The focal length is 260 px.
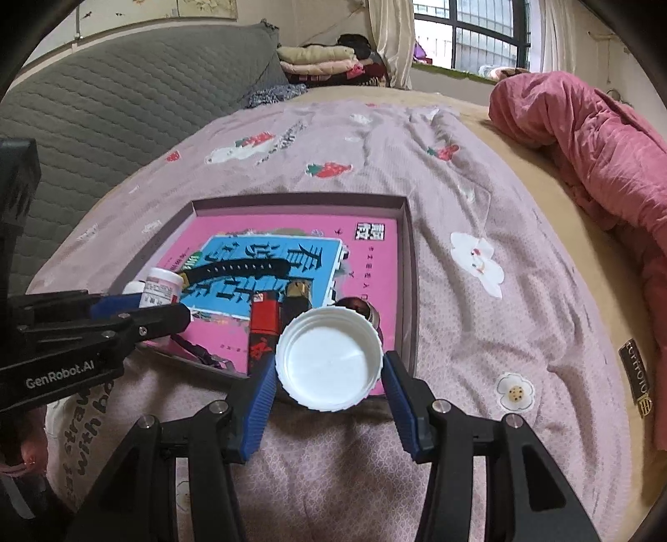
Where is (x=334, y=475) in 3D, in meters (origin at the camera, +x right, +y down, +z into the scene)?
(0.002, 0.110, 0.125)

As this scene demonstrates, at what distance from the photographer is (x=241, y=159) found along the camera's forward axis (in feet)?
1.454

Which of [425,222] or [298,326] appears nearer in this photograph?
[298,326]

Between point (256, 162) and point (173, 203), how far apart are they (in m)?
0.171

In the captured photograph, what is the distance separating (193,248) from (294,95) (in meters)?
1.269

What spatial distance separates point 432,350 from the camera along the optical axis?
18.4 cm

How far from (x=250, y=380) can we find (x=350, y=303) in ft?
0.285

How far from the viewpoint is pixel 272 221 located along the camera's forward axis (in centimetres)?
30.3

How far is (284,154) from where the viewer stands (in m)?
0.425

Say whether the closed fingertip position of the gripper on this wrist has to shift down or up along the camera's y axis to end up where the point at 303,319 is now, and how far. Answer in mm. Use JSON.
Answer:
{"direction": "up", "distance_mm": 23}

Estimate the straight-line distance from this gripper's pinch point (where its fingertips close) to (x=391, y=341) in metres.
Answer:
0.063

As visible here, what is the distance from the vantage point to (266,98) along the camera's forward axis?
0.983 meters

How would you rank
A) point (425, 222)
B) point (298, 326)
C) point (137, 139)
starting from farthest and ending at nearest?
1. point (137, 139)
2. point (425, 222)
3. point (298, 326)

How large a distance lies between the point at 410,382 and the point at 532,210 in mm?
403

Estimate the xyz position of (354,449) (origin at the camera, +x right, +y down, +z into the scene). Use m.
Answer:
(0.014, 0.096, 0.134)

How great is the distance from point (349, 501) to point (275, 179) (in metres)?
0.390

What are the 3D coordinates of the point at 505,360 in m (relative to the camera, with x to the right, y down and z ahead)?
(0.139, 0.055, 0.165)

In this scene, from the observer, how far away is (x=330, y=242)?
10.39 inches

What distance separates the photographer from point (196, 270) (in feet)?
0.711

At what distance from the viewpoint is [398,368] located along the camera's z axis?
0.101 metres

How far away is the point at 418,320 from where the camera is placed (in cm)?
15.4

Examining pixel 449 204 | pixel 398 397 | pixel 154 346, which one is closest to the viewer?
pixel 398 397

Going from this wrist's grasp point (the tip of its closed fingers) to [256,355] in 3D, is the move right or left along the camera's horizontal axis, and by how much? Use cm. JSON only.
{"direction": "left", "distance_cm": 5.3}

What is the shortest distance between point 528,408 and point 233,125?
0.886m

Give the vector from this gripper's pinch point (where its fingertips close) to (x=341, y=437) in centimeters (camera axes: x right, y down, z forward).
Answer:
(0.5, 5.4, 1.1)

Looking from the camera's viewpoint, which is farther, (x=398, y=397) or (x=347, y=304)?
(x=347, y=304)
